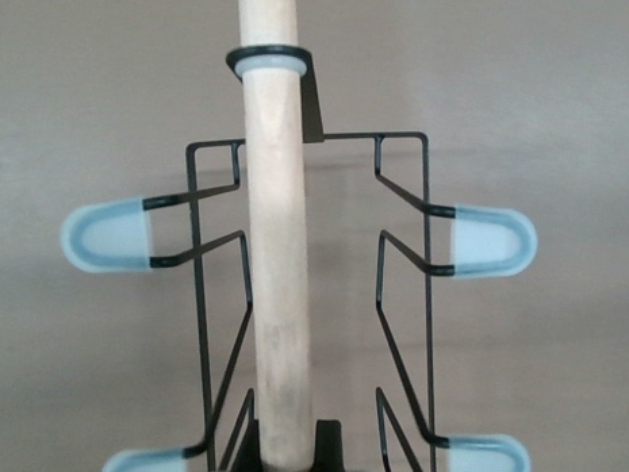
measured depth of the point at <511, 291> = 15.3 in
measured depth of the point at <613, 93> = 14.8 in
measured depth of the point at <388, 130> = 15.1 in
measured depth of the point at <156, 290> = 15.6 in
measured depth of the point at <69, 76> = 15.2 in
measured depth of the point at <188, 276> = 15.6 in
